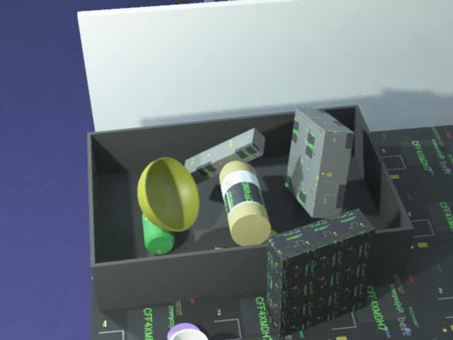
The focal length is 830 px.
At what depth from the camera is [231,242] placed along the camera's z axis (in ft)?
5.57

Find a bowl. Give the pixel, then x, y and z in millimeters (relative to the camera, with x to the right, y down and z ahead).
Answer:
[168,195], at (-118, 53, 1695)

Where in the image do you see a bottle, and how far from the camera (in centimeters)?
(244, 204), 157.2 centimeters

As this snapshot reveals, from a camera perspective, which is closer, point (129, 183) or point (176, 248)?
point (176, 248)

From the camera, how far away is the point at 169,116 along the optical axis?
2162mm

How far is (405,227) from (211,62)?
2.421 feet

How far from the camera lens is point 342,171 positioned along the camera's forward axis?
1592 mm

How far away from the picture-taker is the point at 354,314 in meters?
1.55

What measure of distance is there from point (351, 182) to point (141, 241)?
0.48 m

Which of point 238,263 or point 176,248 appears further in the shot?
point 176,248

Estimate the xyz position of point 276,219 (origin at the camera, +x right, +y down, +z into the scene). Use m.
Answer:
(0.105, 0.103, 1.747)

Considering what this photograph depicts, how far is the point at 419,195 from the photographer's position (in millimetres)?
1799

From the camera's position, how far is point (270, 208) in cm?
177.2

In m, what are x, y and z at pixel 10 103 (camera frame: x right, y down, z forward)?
(-0.941, -0.291, 3.617)

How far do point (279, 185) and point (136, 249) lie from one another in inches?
13.98

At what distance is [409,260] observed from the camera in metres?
1.65

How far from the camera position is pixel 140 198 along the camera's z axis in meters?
1.59

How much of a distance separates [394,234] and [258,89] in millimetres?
709

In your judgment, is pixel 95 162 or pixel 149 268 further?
pixel 95 162
